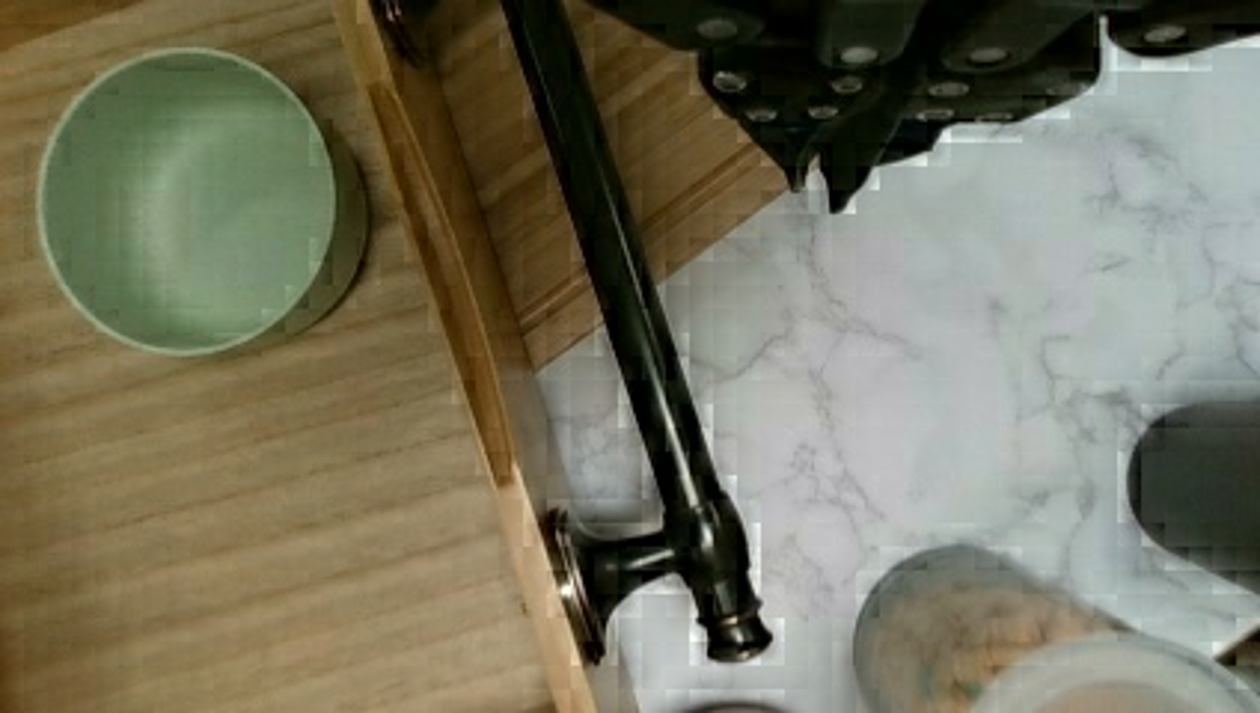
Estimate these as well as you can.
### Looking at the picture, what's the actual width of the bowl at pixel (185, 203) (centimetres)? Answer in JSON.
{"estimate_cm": 11.7}

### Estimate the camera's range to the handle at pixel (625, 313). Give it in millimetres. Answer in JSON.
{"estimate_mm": 322}

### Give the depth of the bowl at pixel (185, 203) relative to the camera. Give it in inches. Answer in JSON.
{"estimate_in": 15.1}

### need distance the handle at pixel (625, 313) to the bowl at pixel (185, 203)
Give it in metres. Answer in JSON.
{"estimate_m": 0.200}

